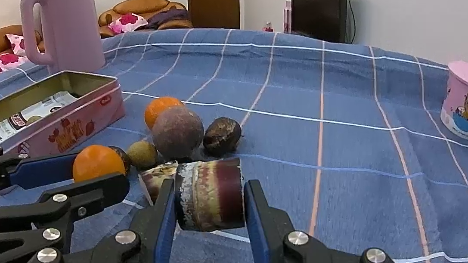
Prompt: From the camera's view, the space between the orange at (97, 161) and the mottled brown-and-purple fruit at (178, 128) lies on which side of the mottled brown-and-purple fruit at (178, 128), right or left?
Response: left

Prompt: Would a camera move just long enough to touch the mottled brown-and-purple fruit at (178, 128) be too short to touch the orange at (97, 161)?
Response: no

Prompt: Does hugging the left side of the frame give less or more clearance from the pink kettle than hugging the right side?
Response: less

Prompt: The pink kettle should sit in the middle of the final image. Adding canvas is not allowed, only trimming: which side, left or right?
Response: right

Prompt: If you edit the photo so the orange at (97, 161) and the mottled brown-and-purple fruit at (178, 128) trade places, would the mottled brown-and-purple fruit at (178, 128) then be on the right or left of the orange at (97, 161)?
Response: left

Prompt: If the orange at (97, 161) gets picked up only if it is not farther from the camera than the pink kettle, does the orange at (97, 161) get picked up?
Response: yes

